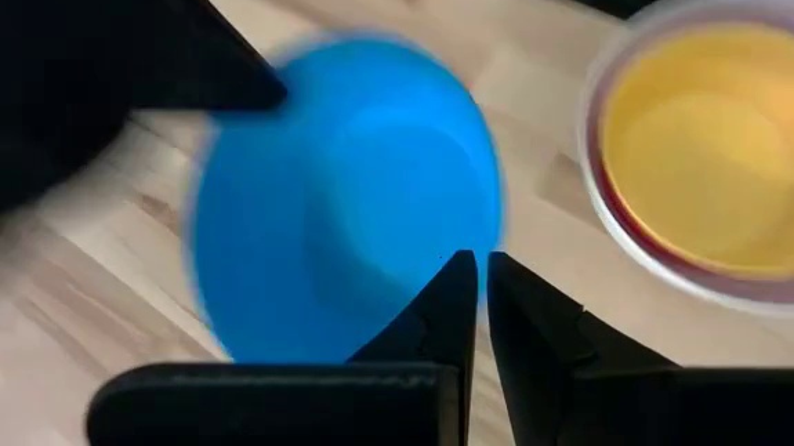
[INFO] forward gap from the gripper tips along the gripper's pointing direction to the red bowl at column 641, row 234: 8.6 centimeters
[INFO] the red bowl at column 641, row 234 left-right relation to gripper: right
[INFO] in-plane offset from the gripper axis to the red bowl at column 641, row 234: right by 7.7 centimeters, down by 2.6 centimeters
